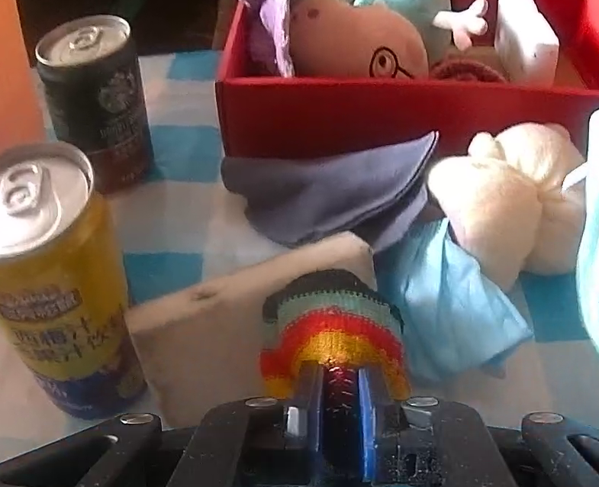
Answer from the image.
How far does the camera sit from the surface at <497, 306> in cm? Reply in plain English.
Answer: Close to 22 cm.
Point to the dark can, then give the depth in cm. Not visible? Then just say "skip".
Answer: <95, 102>, 27 cm
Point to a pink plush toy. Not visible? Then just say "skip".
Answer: <361, 35>
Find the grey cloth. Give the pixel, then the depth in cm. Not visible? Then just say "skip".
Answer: <338, 195>, 27 cm
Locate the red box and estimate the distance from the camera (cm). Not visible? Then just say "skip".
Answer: <423, 118>, 28 cm
